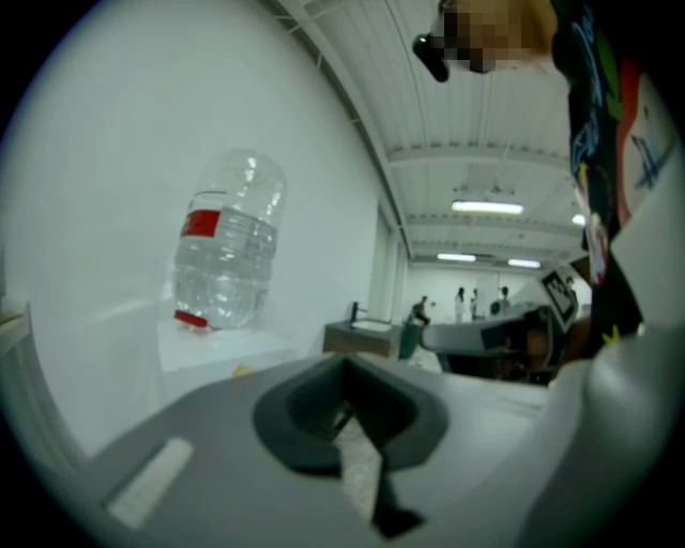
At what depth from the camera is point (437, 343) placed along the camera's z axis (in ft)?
0.422

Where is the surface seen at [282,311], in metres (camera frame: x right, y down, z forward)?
(-0.305, 0.190, 0.762)

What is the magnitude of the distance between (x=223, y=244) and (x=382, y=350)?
941 millimetres

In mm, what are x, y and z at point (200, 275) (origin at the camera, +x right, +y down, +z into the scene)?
(-274, 3, 251)

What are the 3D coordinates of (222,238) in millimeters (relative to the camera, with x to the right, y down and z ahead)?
(-241, -71, 274)

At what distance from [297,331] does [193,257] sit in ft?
2.338

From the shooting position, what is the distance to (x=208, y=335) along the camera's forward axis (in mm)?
287

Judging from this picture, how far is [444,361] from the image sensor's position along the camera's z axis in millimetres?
151

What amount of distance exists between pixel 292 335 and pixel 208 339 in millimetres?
581

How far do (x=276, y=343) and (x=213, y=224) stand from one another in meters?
0.316

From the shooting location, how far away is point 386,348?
89.4cm

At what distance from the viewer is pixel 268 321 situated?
2.268ft

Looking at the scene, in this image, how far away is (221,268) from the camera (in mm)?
276

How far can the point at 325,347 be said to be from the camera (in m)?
1.084

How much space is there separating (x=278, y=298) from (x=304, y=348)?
39.2 cm

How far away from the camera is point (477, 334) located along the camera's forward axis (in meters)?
0.114

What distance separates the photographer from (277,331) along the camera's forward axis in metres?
0.744

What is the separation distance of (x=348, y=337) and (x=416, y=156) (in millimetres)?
2114
